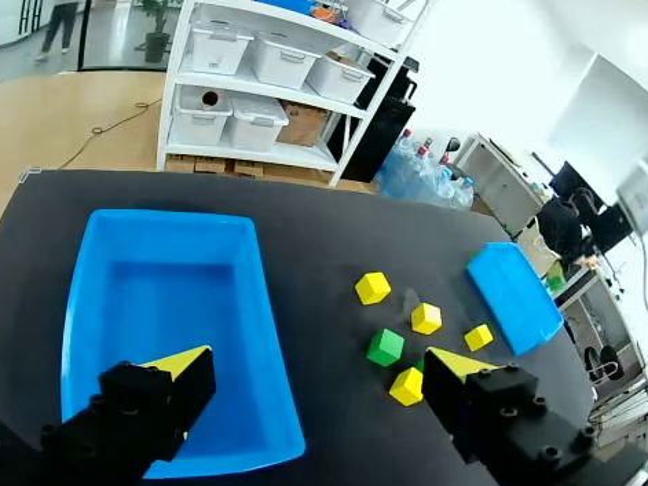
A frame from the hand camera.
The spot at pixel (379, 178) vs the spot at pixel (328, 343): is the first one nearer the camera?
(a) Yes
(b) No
b

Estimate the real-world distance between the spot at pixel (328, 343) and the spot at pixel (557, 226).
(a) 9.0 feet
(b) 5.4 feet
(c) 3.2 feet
b

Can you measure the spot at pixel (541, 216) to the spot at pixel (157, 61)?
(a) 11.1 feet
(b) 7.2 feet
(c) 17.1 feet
a

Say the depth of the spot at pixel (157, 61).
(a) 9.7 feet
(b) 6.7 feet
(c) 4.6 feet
b

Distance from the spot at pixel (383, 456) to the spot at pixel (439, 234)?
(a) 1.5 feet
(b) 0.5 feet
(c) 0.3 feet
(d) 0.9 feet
a

